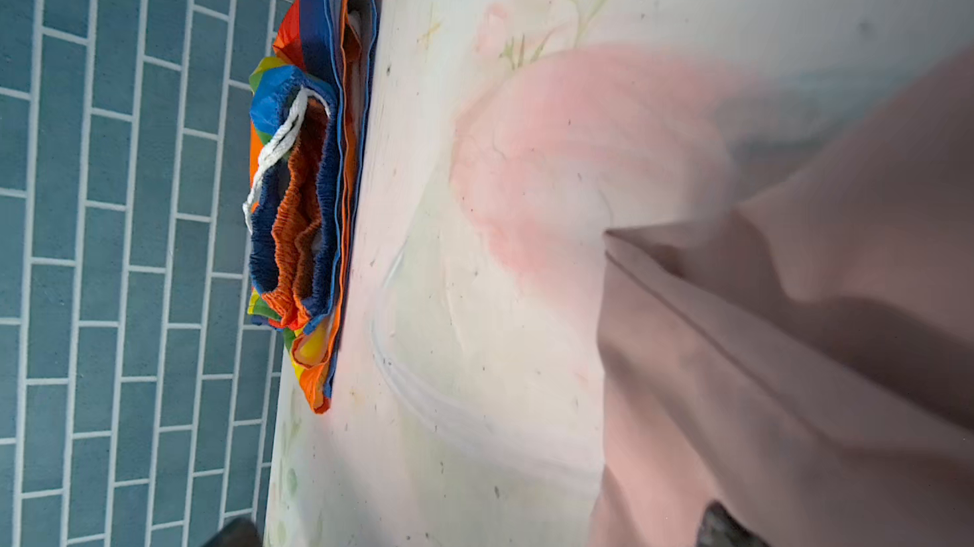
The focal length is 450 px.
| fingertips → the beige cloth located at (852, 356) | 7.9 centimeters |
